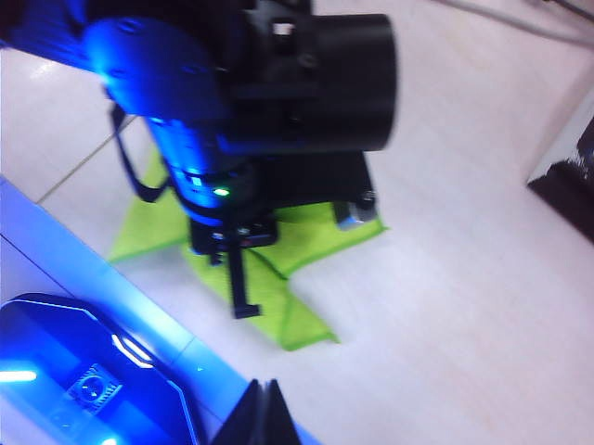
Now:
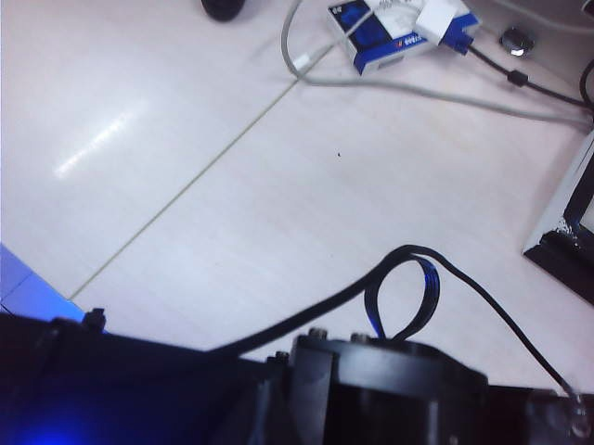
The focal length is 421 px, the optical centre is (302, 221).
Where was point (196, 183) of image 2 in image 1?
hidden
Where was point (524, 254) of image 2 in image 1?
[529, 185]
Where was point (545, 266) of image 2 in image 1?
[548, 199]
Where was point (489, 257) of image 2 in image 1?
[492, 186]
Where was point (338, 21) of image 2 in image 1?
out of view
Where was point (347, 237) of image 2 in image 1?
hidden
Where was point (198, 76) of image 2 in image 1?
out of view
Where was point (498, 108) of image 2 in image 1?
[520, 23]
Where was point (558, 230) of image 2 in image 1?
[569, 161]
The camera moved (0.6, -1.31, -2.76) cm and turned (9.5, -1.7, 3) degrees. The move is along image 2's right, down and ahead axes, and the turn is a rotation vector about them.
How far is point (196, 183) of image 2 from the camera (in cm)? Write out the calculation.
In image 1: hidden, so can't triangulate
Depth by eye ~ 44.0 cm
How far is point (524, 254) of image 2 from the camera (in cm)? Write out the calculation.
In image 1: (529, 185)
Lens distortion: small
Without the rotation = (529, 185) rotated by (-9.5, 1.7, -3) degrees = (544, 243)
Disparity in x = 544 - 524 = 20 px
Pixels from centre = 544 - 302 = 242 px
Depth = (focal length * move right - pixels from centre * move ahead) / disparity = (421 * 0.6 - 242 * (-2.76)) / 20 = (252.6 - (-667.92)) / 20 = 920.52 / 20 = 46.0 cm
